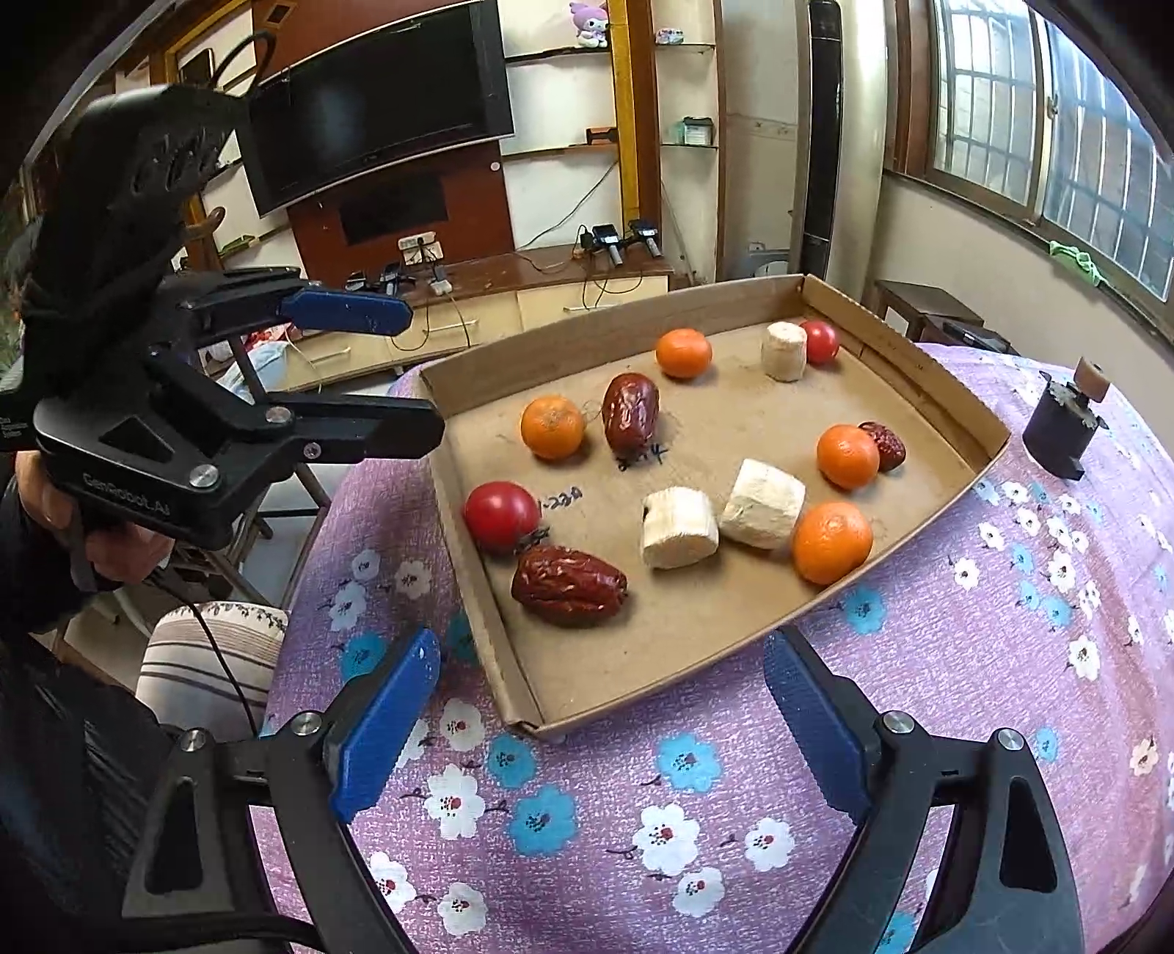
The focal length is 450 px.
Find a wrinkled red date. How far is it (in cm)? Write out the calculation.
Position in the image: (569, 588)
Edges: (515, 572), (622, 604)
Size in the image = sqrt((622 - 515)^2 + (604 - 572)^2) = 112 px
Real size: about 4.2 cm
Distance = focal length * real size / size in the image = 450 * 4.2 / 112 = 16.9 cm
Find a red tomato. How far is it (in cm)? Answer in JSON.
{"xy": [503, 511], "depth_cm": 18.2}
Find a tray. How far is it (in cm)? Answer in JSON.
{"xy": [552, 680], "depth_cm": 16.4}
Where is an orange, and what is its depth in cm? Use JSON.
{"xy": [833, 534], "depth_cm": 16.1}
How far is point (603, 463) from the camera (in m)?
0.229
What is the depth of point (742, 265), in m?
1.886
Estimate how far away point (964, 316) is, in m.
1.020
